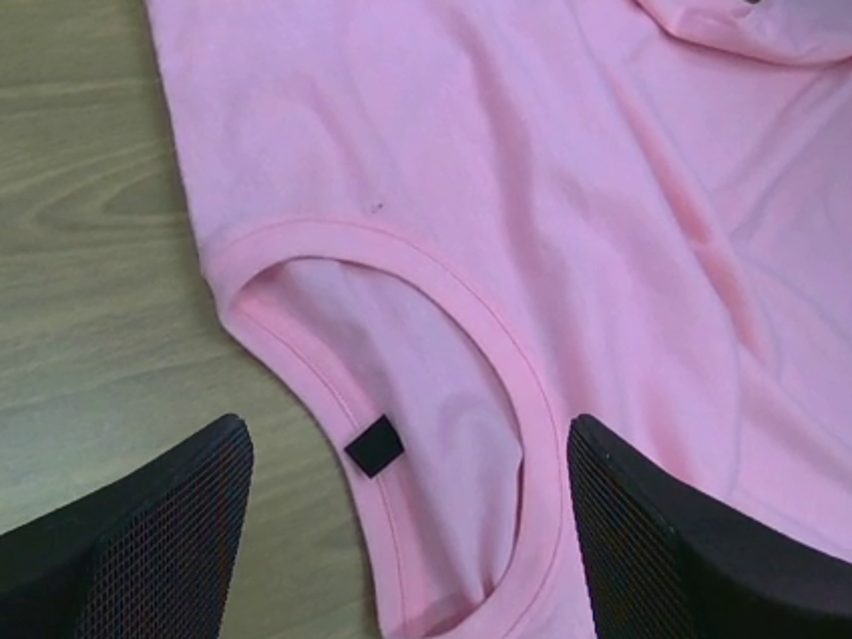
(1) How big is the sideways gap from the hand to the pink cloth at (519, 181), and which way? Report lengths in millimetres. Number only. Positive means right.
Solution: 42
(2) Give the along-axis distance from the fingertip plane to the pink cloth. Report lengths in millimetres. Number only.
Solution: 187
